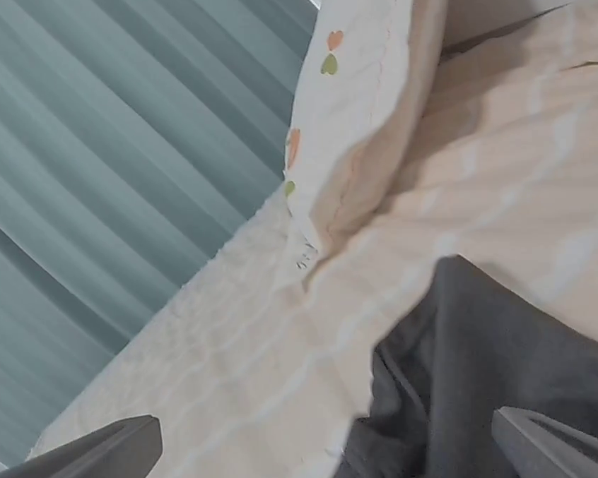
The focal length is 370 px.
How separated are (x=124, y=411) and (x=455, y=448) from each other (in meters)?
0.59

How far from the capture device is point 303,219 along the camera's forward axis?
33.6 centimetres

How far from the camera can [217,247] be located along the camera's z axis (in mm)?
1422

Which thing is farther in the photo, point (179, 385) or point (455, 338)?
point (179, 385)

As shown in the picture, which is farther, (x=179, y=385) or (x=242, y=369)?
(x=179, y=385)

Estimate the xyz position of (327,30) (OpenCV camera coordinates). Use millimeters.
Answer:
(27, -204, 328)

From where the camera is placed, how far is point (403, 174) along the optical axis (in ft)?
1.12

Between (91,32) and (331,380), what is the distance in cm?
147.8

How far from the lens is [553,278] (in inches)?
5.39

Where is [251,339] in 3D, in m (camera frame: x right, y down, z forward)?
(-0.045, 0.096, 0.341)

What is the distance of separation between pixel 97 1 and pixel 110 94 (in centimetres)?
35.8

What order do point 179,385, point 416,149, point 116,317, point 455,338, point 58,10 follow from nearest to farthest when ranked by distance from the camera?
point 455,338
point 416,149
point 179,385
point 58,10
point 116,317

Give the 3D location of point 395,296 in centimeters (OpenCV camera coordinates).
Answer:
(5.9, 3.5, 21.7)

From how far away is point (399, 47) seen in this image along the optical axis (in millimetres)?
271

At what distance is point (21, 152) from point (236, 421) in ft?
5.11

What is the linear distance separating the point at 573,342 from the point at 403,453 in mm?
75

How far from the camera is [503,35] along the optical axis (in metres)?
0.37

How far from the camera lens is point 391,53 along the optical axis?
0.28 metres

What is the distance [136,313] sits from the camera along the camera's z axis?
1.51 metres

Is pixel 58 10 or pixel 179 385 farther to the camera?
pixel 58 10

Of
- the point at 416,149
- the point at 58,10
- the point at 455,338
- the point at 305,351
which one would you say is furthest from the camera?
the point at 58,10

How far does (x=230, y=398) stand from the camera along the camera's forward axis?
286mm

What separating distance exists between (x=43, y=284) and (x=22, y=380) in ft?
2.21
